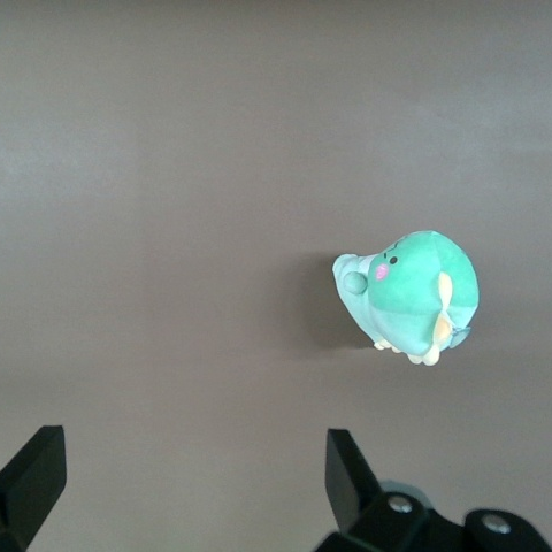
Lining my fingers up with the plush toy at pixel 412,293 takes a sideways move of 0.186 meters right.
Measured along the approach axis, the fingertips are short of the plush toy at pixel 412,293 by 0.258 meters.
